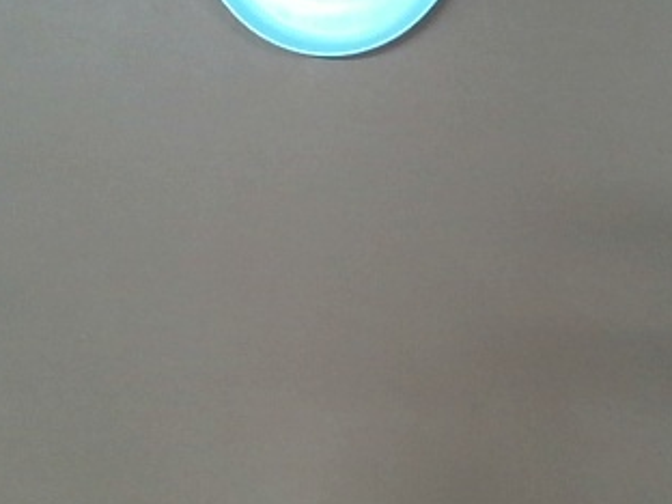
At what distance from the camera does pixel [354, 429] appear? (in cm) Digits only.
Answer:
65.2
what depth is pixel [554, 263] at
(in cm) Digits only.
Answer:
60.7
Tell me how far into the scene pixel [48, 468] sits, measured from the camera. (in cm) Digits only.
Answer:
69.2
What distance is pixel [250, 397] from the camera at? (in cm) Digits only.
Answer:
65.7
How much is the distance from pixel [490, 52] to pixel [604, 270]? (in cm) Digits only.
Answer:
17.9
Roughly how far is pixel [354, 429] from pixel [154, 352] in the actual scene? (in cm) Digits only.
Answer:
16.7
Along the viewing direction, how far away is pixel [490, 52]? (in cm) Digits only.
Answer:
58.5
How far does pixel [604, 270] lie from the point of view of this shot? (in cm) Digits only.
Answer:
60.3
